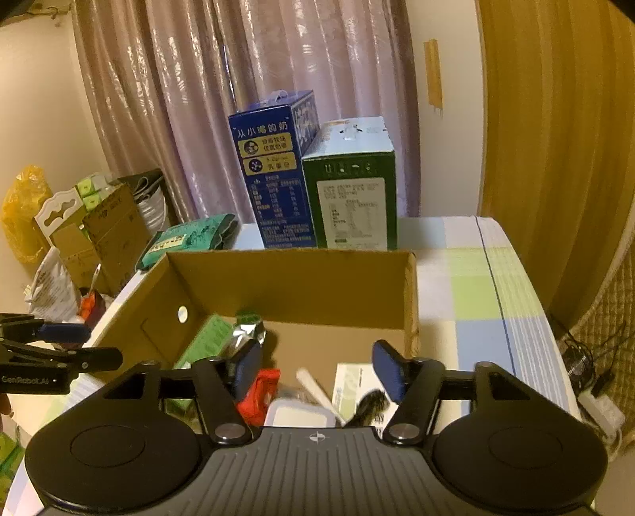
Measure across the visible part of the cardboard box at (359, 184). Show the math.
True size ≈ 12.5 cm
Edge pixels: (306, 187), (396, 182)
Size in pixels = √((396 − 306)² + (187 − 182)²) = 90 px
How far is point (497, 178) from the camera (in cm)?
50.4
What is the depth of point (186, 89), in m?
1.16
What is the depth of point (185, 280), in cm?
41.6
